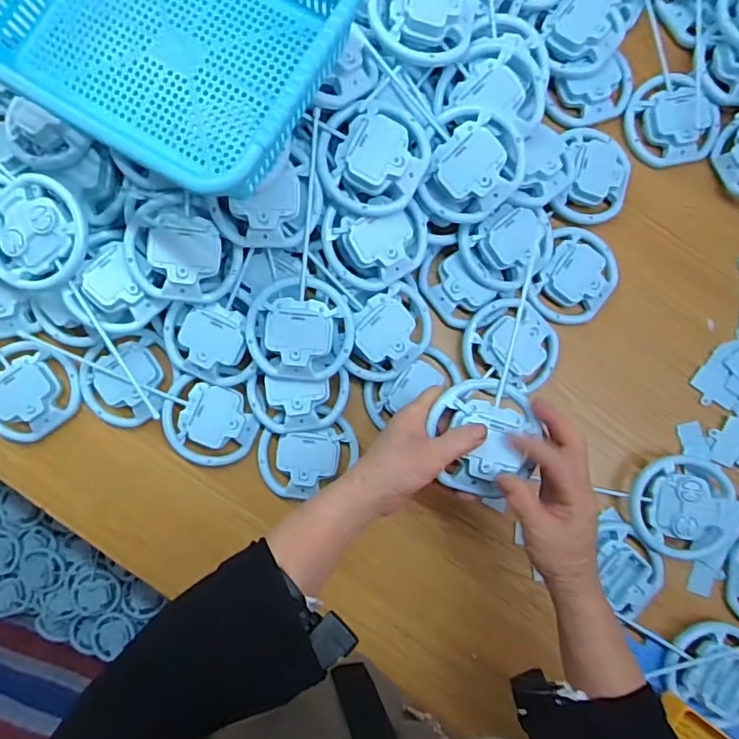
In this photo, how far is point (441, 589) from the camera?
0.58 meters

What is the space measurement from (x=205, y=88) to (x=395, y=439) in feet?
1.10

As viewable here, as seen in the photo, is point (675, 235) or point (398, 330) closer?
point (398, 330)

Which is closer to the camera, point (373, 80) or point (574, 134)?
point (373, 80)

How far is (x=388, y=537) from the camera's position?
1.884 ft

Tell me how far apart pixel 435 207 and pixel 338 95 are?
0.14 m

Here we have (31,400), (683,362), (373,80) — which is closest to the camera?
(373,80)

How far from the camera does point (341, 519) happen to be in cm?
40.7

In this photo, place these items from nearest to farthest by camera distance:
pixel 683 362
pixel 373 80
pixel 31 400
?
1. pixel 373 80
2. pixel 31 400
3. pixel 683 362

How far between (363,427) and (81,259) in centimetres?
32.0

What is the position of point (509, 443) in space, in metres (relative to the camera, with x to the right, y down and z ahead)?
(0.118, 0.062, 0.443)

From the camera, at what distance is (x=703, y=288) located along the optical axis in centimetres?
61.7

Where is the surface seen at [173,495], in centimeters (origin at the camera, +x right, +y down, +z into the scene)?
(-21.2, 13.7, 56.8)

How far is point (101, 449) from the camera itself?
56.4cm

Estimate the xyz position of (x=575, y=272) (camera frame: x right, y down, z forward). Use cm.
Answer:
(22.1, -10.4, 56.3)

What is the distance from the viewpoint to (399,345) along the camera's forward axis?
53.1 cm

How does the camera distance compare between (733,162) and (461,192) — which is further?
(733,162)

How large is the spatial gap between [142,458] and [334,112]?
15.83 inches

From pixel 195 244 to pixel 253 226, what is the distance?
0.188 ft

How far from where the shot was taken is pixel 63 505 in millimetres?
546

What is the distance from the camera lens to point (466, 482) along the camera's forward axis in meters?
0.45

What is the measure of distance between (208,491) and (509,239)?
415 mm

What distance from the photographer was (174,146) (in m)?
0.44
